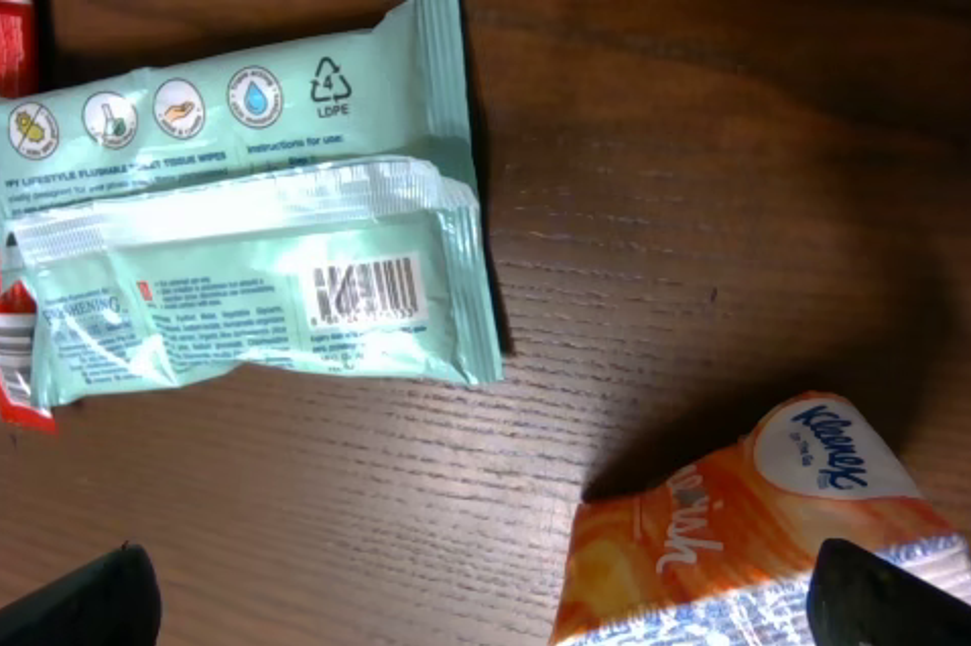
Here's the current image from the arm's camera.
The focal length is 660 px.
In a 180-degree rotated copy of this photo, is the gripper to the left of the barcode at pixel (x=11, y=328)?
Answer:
yes
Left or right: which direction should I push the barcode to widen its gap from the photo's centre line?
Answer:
left
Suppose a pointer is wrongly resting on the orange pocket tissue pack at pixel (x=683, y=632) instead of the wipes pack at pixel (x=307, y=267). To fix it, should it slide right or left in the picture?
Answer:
left
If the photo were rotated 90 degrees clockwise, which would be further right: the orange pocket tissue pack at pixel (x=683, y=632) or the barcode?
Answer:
the barcode
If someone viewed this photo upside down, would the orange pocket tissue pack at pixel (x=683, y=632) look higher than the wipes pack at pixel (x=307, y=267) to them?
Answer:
yes
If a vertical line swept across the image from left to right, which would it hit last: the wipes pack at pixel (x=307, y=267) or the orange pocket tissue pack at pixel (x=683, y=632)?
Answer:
the orange pocket tissue pack
